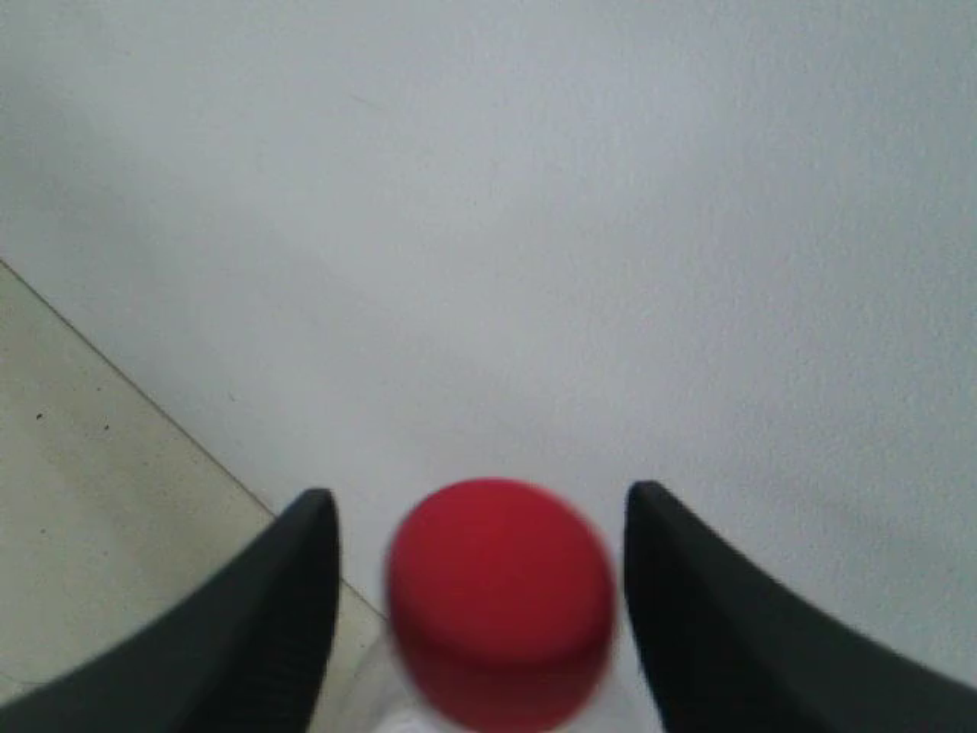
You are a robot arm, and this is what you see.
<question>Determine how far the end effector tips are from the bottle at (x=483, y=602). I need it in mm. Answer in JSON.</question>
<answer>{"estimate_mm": 20}</answer>
